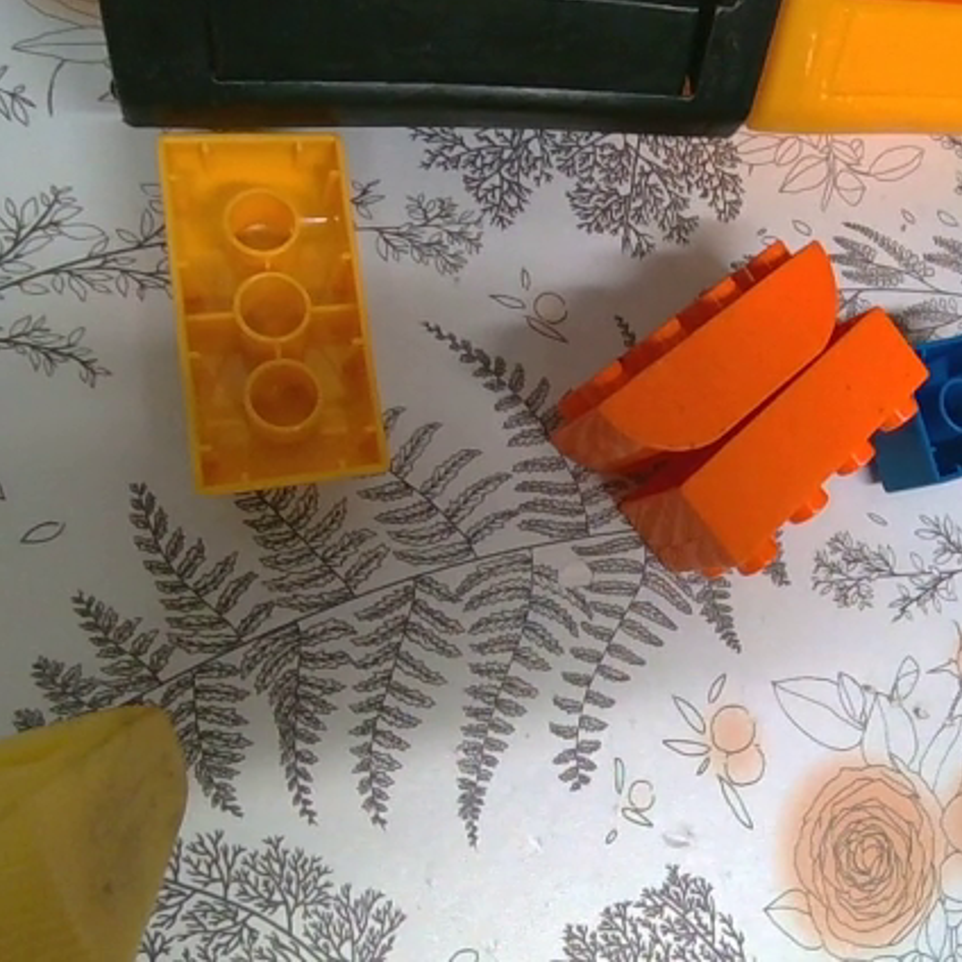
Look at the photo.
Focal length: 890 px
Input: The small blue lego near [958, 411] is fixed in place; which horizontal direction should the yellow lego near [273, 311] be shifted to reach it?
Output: right
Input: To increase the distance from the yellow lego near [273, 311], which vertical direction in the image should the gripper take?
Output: down
